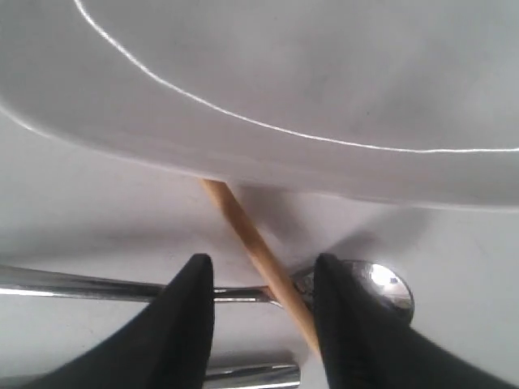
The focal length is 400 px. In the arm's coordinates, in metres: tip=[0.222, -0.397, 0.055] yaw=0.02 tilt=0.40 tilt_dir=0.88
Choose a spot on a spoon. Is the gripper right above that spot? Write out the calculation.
Spoon: at (381, 288)
Where the gripper would land: (248, 266)
Offset right in the image ≈ 0.054 m
Offset up in the image ≈ -0.013 m
Image right, in the arm's axes = (cos(yaw), sin(yaw)) = (cos(0.02), sin(0.02)) = (1.000, 0.020)
Image up, in the arm's axes = (-sin(yaw), cos(yaw)) = (-0.020, 1.000)
Move = offset right × image right + offset up × image up = 0.054 × (1.000, 0.020) + (-0.013) × (-0.020, 1.000) = (0.054, -0.012) m
Target = tip + move = (0.222, -0.397) + (0.054, -0.012) = (0.276, -0.409) m
Distance to move = √(0.054² + (-0.012)²) = 0.055 m
Lined up (within 0.02 m)? 0.055 ≥ 0.02, so no
